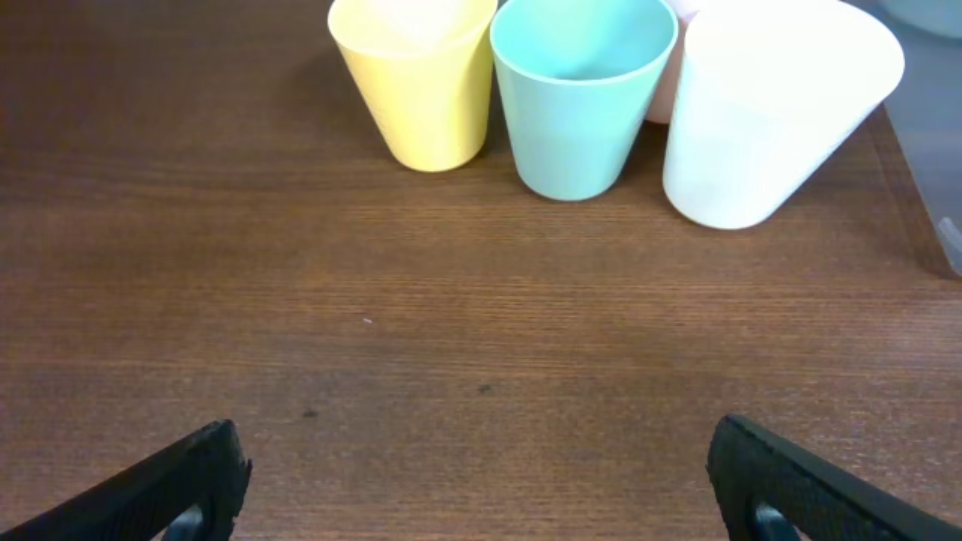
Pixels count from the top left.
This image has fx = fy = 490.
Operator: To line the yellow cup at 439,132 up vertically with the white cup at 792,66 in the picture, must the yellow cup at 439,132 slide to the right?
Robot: yes
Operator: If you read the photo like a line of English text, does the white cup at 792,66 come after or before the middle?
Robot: after
